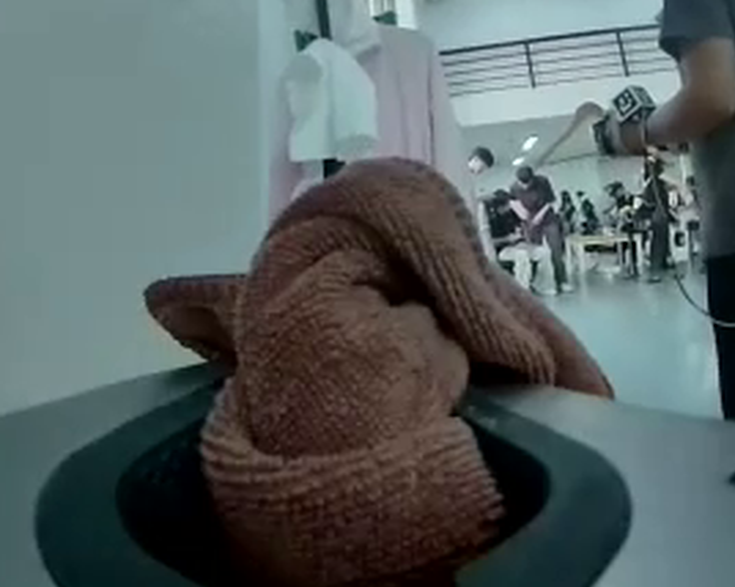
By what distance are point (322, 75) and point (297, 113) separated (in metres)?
0.090

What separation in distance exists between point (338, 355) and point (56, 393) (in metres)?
0.126

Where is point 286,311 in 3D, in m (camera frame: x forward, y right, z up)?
(0.078, -0.015, -0.004)

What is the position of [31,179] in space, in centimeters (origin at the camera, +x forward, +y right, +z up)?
(11.3, -11.7, 3.2)

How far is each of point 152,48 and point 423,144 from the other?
758 millimetres

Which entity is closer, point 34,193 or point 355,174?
point 355,174

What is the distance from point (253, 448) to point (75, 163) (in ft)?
0.425

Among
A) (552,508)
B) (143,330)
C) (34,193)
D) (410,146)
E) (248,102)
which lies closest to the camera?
(552,508)

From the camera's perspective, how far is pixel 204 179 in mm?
210

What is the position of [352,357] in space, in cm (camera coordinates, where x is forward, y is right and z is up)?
(7.6, -0.3, -1.2)

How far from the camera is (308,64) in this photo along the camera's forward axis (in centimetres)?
67.8

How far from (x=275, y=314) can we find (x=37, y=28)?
140 mm

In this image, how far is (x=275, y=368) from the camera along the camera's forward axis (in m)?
0.076

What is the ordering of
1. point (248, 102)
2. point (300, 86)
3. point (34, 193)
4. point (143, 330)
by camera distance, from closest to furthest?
1. point (34, 193)
2. point (143, 330)
3. point (248, 102)
4. point (300, 86)

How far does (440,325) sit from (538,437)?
0.096ft

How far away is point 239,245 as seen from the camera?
0.251 m

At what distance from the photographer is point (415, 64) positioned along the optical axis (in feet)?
2.785

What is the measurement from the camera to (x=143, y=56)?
153 mm

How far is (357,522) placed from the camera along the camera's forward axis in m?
0.071

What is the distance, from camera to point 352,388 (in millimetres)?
76

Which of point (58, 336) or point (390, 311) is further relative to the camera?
point (58, 336)

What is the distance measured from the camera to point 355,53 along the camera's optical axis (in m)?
0.834

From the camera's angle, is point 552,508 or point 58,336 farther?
point 58,336
